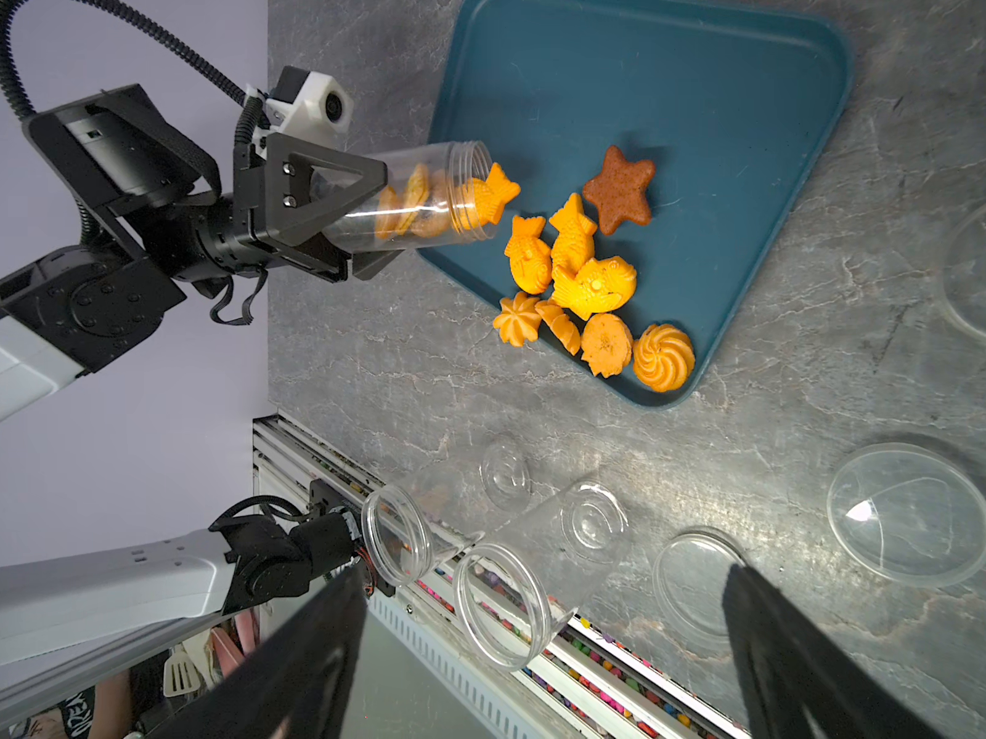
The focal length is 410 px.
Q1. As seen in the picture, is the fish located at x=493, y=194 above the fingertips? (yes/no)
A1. yes

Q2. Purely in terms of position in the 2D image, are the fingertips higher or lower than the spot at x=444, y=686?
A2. higher

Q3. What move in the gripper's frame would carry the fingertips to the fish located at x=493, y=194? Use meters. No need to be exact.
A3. left by 0.03 m, up by 0.06 m and forward by 0.22 m

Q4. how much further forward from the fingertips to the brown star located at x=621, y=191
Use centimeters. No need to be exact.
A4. 23 cm

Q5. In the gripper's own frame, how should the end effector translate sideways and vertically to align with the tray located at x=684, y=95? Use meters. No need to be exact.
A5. right by 0.09 m and up by 0.11 m

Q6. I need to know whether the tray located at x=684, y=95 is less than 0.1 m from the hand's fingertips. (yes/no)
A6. no

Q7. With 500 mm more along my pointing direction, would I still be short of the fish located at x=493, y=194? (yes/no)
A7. no

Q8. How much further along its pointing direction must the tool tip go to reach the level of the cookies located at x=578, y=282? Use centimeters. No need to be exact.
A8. 21 cm

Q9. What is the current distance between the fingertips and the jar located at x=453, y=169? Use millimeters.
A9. 233 mm

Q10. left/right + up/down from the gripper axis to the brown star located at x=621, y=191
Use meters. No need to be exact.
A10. right by 0.05 m and up by 0.06 m

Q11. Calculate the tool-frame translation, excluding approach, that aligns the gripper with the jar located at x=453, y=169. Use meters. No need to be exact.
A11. left by 0.06 m and up by 0.07 m

